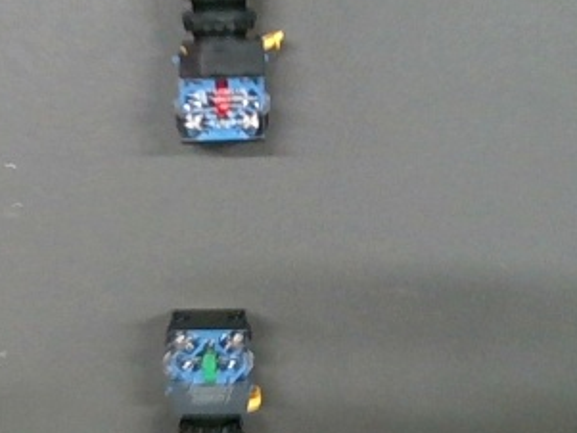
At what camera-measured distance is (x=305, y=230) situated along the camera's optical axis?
32.0 cm

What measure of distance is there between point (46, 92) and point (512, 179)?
0.197 meters

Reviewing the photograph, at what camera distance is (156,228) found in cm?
31.3

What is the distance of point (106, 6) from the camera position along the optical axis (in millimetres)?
294

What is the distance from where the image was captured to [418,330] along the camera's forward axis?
0.333 meters

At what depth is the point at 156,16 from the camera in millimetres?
297

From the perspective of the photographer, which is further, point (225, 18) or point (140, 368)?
point (140, 368)

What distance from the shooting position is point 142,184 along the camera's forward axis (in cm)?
30.9

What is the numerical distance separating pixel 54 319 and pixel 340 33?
17.1 centimetres

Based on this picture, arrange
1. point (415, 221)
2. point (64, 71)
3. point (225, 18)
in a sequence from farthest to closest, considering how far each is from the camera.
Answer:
point (415, 221)
point (64, 71)
point (225, 18)

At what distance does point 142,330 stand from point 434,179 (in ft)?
0.461

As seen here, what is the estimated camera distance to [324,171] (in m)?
0.316

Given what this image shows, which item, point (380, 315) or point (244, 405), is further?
point (380, 315)

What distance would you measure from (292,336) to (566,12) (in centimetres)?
17.3

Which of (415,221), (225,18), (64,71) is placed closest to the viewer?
(225,18)

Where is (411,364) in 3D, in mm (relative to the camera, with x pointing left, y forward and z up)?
(-54, 336, -66)

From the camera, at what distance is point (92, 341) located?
1.049 ft

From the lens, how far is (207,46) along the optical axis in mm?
276

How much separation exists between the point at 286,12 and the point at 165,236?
0.104 m

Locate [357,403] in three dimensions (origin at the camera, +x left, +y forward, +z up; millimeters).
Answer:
(-30, 337, -84)

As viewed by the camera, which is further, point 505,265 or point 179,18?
point 505,265

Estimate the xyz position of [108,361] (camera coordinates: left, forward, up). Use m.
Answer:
(0.080, 0.322, -0.064)

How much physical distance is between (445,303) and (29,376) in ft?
0.613
